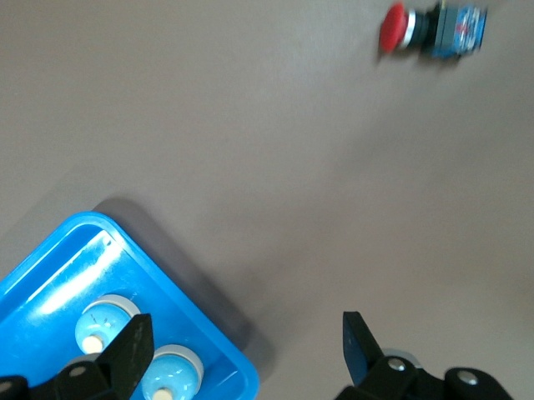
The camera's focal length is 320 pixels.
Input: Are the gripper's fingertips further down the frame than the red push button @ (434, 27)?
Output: Yes.
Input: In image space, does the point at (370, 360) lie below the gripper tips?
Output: Yes.
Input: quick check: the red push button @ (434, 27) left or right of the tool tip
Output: Looks like right.
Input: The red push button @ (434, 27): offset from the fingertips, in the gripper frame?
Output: The gripper should go 6.0 inches to the right, 7.6 inches up and 5.1 inches forward.
